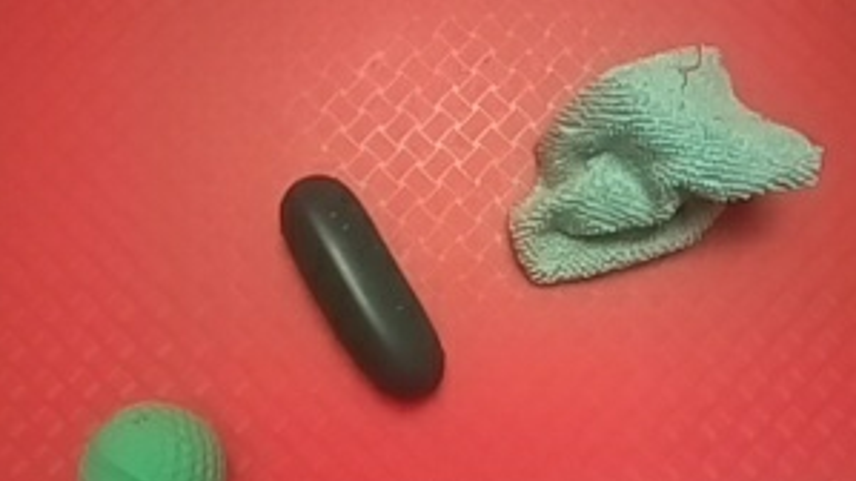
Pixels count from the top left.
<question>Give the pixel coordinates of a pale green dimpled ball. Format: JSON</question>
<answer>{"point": [150, 470]}</answer>
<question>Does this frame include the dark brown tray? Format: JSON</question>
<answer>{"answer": false}</answer>
